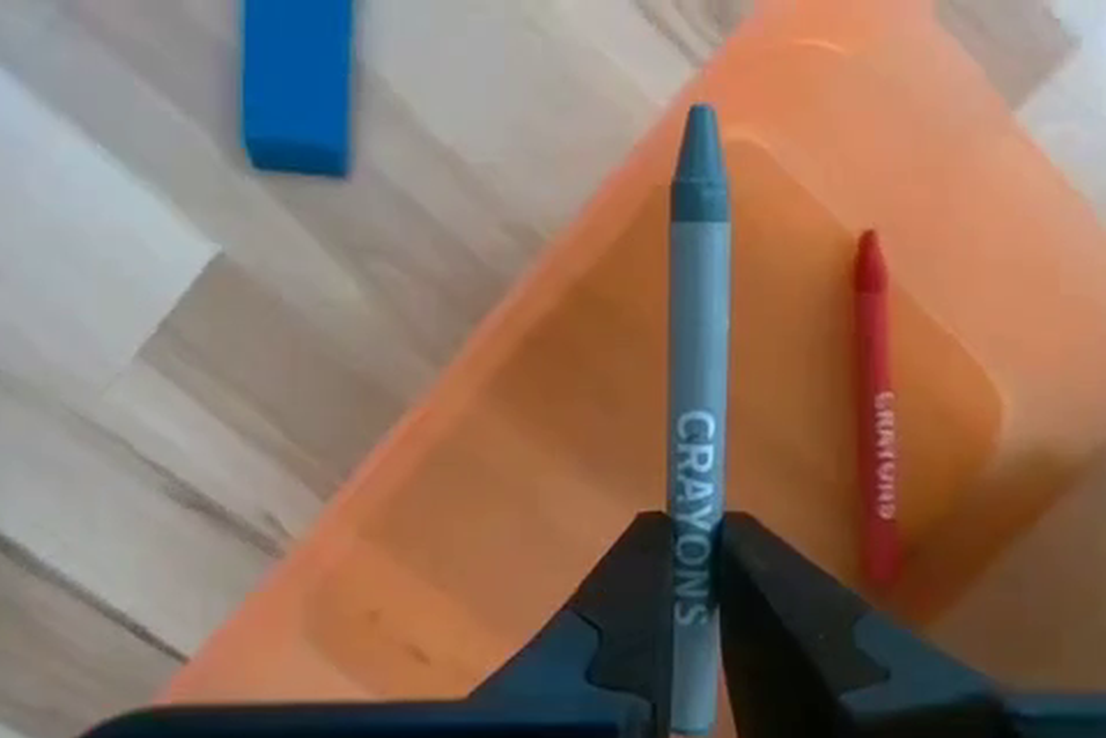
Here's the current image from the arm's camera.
(1) If the red crayon at x=875, y=380 started tipping sideways toward the grey-blue crayon at x=699, y=183, which side of the red crayon at x=875, y=380, right or left as the camera sees it, would need a brace?
Solution: left
(2) Taking the top-left corner as the origin, which would have the minimum y pixel coordinate, the grey-blue crayon at x=699, y=183 or the red crayon at x=875, y=380?
Solution: the grey-blue crayon
(3) Someone faces the lens and wants the red crayon at x=875, y=380. Starting from the grey-blue crayon at x=699, y=183, which way should they reach, their left or right?
Solution: left
(4) If I pad the canvas so the orange bin at x=880, y=130 ends up centred, which side needs the extra padding, left or right?
Solution: right
